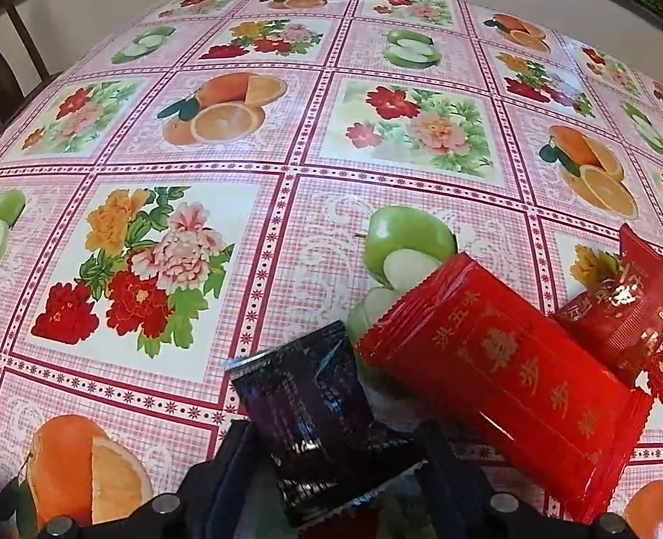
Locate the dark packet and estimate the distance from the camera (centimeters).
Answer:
(319, 416), 11.3 centimeters

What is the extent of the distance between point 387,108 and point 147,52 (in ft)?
0.774

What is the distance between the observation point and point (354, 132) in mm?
208

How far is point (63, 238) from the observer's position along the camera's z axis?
167 millimetres

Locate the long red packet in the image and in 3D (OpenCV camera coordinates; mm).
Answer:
(511, 385), at (60, 37, 112)

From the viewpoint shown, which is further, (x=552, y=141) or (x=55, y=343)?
(x=552, y=141)

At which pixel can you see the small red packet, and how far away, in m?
(625, 311), 0.114 m

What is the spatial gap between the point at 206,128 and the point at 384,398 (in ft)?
0.598

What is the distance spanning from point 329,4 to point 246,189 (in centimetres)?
30.3

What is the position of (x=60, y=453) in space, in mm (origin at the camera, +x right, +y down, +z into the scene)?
(-109, 68, 109)

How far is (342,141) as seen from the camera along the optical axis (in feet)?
0.666

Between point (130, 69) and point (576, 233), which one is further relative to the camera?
point (130, 69)

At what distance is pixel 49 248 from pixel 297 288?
0.462 ft

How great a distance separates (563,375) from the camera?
114 mm

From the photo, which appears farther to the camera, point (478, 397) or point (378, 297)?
point (378, 297)

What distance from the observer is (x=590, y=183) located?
20.0 cm

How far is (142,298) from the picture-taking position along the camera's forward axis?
14.8 centimetres

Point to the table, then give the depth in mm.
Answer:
(400, 119), 218 mm

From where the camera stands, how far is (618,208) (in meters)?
0.191

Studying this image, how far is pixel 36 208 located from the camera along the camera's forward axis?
0.585 feet

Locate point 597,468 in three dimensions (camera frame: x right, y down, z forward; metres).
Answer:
(0.096, 0.066, 0.097)
